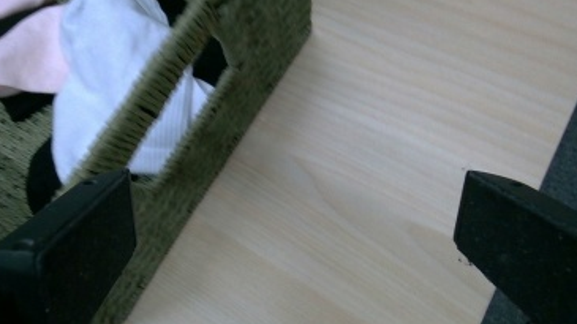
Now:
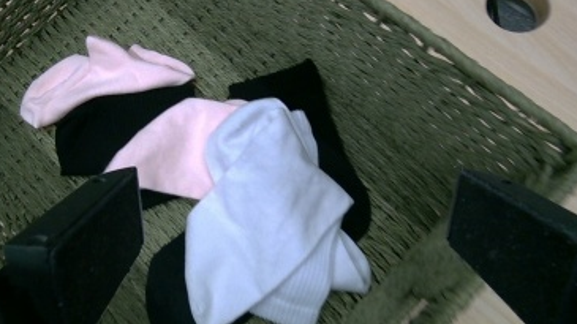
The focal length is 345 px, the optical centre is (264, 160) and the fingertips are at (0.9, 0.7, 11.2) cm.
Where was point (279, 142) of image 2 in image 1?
out of view
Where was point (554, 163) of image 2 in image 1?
out of view
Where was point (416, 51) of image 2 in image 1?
out of view
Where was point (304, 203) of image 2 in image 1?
[145, 46]
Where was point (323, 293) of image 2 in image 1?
[180, 128]
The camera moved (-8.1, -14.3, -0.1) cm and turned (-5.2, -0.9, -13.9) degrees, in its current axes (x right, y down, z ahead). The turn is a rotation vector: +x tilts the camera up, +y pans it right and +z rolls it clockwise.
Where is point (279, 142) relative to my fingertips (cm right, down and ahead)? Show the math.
In image 1: out of view, so can't triangulate
Depth by eye ≈ 24.1 cm
Right of the camera = (x - centre x) × depth / focal length = (279 - 264) × 24.1 / 345 = 1.0 cm
Down from the camera = (y - centre y) × depth / focal length = (142 - 160) × 24.1 / 345 = -1.3 cm
From the fingertips = (right, down, depth) - fingertips = (1.0, -1.3, 24.1) - (0.9, 0.7, 11.2) = (0.1, -2.0, 12.9) cm
Between the fingers? no
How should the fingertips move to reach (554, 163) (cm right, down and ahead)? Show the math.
In image 1: out of view, so can't triangulate
Depth by eye ≈ 15.2 cm
Right of the camera = (x - centre x) × depth / focal length = (554 - 264) × 15.2 / 345 = 12.8 cm
Down from the camera = (y - centre y) × depth / focal length = (163 - 160) × 15.2 / 345 = 0.1 cm
From the fingertips = (right, down, depth) - fingertips = (12.8, 0.1, 15.2) - (0.9, 0.7, 11.2) = (11.9, -0.6, 4.0) cm
Between the fingers? no
